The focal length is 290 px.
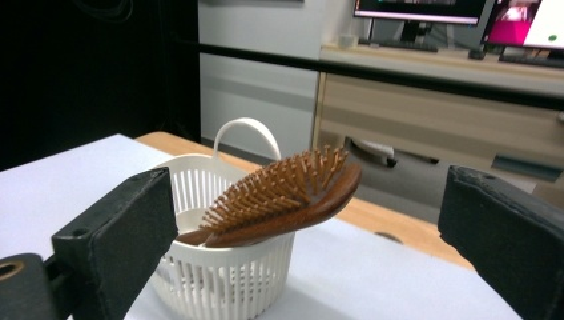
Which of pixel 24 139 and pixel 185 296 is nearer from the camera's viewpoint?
pixel 185 296

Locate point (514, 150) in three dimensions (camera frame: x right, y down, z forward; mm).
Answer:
(917, -38, 1130)

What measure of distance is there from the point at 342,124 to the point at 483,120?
0.590 metres

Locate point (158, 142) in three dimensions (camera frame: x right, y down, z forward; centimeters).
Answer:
(-26.3, -3.8, 62.0)

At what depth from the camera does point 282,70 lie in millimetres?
1471

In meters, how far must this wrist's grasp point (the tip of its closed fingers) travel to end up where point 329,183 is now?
0.073

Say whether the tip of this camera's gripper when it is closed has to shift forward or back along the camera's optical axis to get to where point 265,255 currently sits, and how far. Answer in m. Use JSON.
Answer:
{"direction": "forward", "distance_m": 0.110}

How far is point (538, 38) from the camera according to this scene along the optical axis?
3.953ft

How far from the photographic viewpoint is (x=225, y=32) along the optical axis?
4.991ft

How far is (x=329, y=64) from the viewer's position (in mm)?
1052

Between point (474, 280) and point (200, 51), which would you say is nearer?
point (474, 280)

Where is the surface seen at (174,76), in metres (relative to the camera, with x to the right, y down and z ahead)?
(-0.536, -0.418, 1.452)

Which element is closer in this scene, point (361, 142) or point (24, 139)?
point (24, 139)

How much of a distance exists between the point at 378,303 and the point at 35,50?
1.438 metres

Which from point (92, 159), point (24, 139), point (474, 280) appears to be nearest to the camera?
point (474, 280)

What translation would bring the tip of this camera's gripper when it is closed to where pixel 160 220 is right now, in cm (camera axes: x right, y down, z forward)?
(-4.5, 1.1, -2.7)

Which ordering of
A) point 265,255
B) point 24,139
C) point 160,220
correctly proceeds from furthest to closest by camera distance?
point 24,139 > point 265,255 > point 160,220

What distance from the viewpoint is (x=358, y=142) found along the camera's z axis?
1.958 metres

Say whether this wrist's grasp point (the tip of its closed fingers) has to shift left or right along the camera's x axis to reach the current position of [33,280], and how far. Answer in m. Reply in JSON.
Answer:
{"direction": "left", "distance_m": 0.053}

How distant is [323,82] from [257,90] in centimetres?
38.5

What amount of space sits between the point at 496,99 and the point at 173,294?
987 millimetres

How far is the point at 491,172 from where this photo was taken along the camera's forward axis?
1.201 metres

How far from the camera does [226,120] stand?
69.27 inches

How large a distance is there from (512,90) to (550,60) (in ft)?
1.927

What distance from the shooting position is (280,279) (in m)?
0.264

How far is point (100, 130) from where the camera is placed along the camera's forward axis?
1380 mm

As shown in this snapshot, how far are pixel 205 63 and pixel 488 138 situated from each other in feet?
4.850
